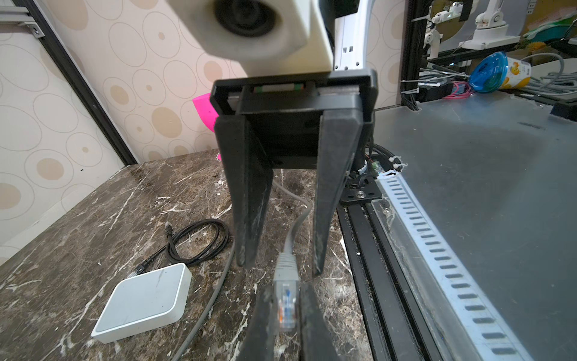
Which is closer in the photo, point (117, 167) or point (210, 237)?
point (210, 237)

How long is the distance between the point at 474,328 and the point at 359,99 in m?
0.240

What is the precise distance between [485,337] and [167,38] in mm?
843

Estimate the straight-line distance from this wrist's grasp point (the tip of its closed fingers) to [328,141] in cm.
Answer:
7.3

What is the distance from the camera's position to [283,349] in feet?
0.698

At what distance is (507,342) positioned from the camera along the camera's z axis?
0.181 m

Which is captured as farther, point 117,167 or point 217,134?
point 117,167

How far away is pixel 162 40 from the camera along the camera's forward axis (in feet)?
1.937

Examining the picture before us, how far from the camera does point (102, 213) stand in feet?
1.654

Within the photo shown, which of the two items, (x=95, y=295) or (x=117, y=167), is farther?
(x=117, y=167)

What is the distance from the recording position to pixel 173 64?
62.2cm

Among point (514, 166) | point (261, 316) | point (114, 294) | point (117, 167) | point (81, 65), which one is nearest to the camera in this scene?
point (261, 316)

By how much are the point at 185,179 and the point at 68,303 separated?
308 millimetres

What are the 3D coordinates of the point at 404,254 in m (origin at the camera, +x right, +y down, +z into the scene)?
(0.155, 0.091, 0.264)

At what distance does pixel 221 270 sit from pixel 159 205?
279 millimetres

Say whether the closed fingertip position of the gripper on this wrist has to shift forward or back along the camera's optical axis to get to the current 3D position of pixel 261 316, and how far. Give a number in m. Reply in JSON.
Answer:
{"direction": "back", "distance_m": 0.022}

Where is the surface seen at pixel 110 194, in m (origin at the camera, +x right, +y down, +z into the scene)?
(-0.501, 0.038, 0.578)

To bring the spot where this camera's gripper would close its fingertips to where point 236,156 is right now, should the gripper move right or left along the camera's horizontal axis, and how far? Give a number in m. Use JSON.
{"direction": "left", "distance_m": 0.027}

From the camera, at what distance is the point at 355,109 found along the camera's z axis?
0.102m

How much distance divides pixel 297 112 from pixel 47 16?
2.995 feet

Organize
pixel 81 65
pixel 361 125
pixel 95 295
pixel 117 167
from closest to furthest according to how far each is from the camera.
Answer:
pixel 361 125 → pixel 95 295 → pixel 81 65 → pixel 117 167

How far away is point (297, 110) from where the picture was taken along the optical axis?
108 mm

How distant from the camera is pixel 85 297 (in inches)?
12.41

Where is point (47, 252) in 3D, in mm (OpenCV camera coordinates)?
(-504, 143, 425)

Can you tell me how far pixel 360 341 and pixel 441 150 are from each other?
15.38 inches

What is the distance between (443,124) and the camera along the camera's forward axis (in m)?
0.500

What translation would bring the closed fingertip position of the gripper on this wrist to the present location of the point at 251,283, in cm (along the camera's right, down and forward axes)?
(-4.5, 8.2, 18.4)
